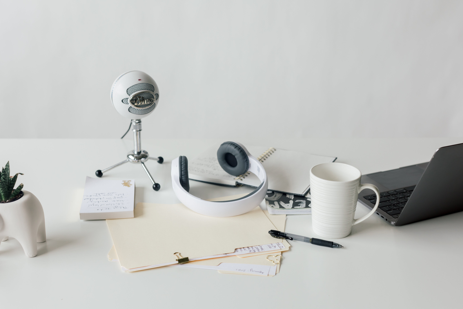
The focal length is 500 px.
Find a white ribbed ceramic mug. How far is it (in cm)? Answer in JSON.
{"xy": [336, 198], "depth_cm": 73.8}
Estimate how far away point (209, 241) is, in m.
0.754
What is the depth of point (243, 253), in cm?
73.2
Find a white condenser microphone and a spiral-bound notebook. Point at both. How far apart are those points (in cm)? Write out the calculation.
White condenser microphone: at (135, 108), depth ≈ 90.5 cm
Spiral-bound notebook: at (274, 165), depth ≈ 99.2 cm
Offset in the image plane ≈ 27.8 cm
Depth offset = 99.2 - 90.5 = 8.7 cm
Distance = √(offset in the image plane² + depth offset²) = √(27.8² + 8.7²) = 29.1 cm
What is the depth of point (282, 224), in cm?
80.9
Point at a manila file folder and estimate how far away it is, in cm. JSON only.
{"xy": [184, 235], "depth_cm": 77.0}
